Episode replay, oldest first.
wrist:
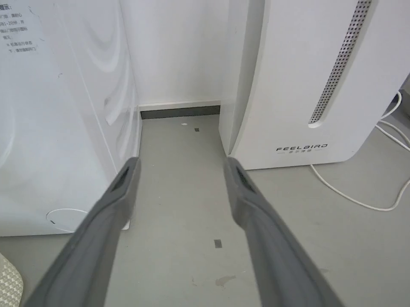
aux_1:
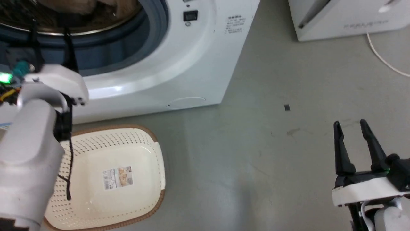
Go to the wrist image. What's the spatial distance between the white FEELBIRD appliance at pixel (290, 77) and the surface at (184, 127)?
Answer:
48.8 cm
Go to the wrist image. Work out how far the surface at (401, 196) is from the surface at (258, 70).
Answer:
56.2 cm
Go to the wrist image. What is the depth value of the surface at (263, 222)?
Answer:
7.9 cm
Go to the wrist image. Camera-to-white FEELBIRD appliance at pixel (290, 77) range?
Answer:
44.7 cm
